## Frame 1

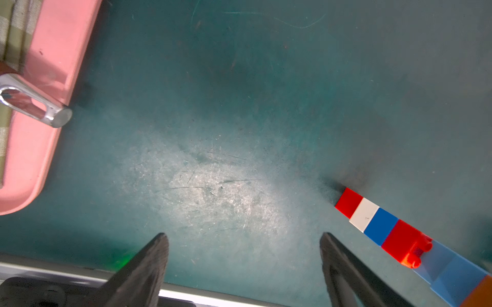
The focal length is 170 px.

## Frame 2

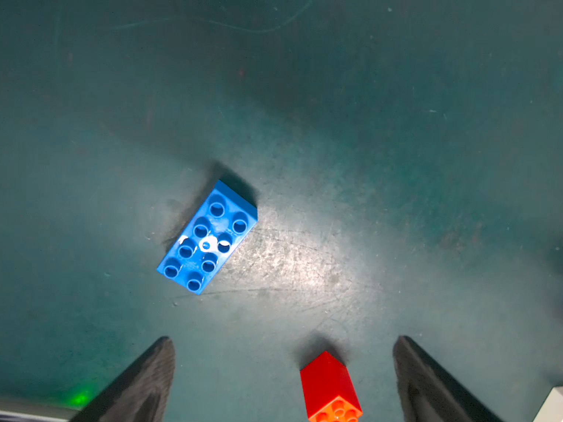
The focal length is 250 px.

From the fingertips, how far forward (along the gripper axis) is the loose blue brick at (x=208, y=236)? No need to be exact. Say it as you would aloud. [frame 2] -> Six centimetres
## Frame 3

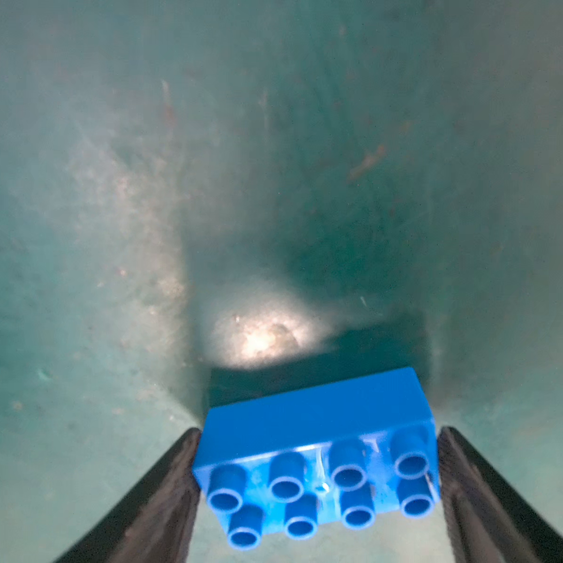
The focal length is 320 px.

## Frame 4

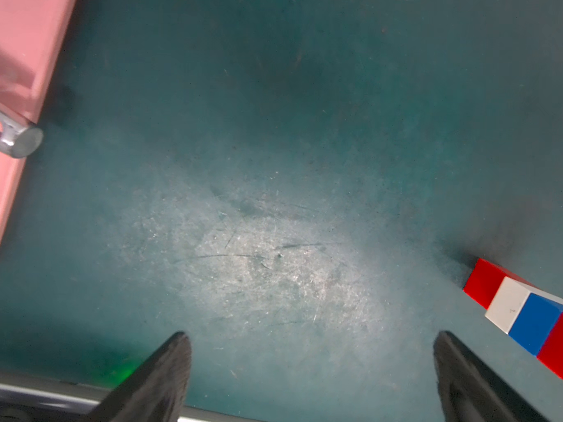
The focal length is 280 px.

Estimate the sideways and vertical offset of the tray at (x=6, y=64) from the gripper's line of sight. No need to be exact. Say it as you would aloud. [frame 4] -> Left by fifteen centimetres, up by eight centimetres
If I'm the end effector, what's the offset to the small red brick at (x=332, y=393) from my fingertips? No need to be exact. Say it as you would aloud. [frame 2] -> Right by four centimetres, down by eleven centimetres, forward by five centimetres
